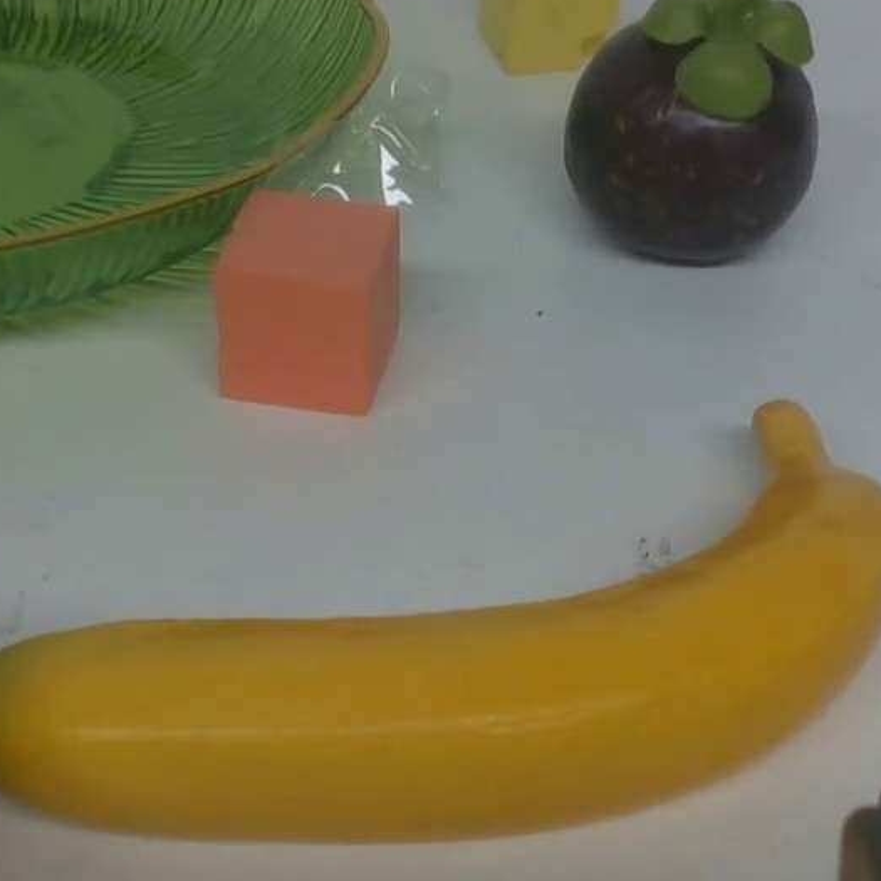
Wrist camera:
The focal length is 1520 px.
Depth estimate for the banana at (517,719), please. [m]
0.255
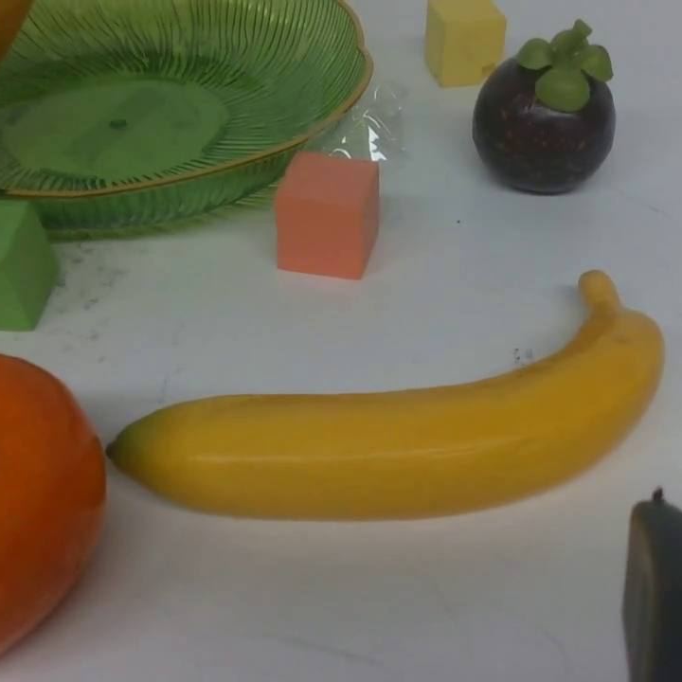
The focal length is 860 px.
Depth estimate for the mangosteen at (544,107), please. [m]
0.371
